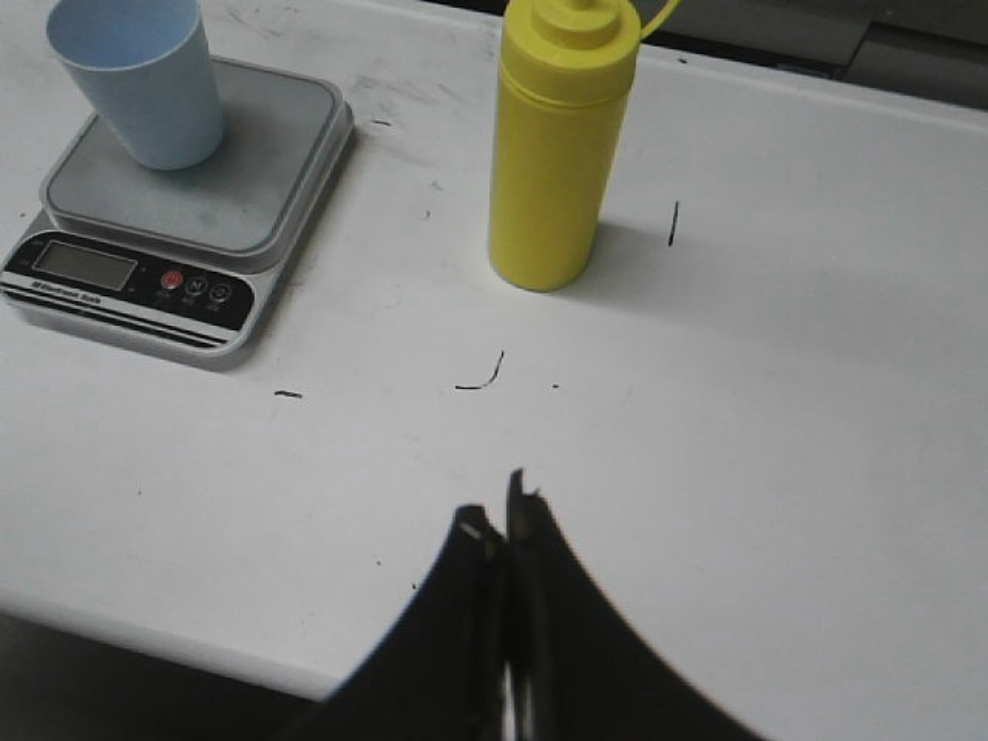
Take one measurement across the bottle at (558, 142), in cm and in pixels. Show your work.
Actual size ≈ 5.6 cm
Opposite edges: (496, 137), (613, 148)
Size in pixels = √((613 - 496)² + (148 - 137)²) = 118 px
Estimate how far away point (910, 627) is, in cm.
36.9
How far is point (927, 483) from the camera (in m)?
0.407
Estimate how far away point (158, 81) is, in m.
0.383
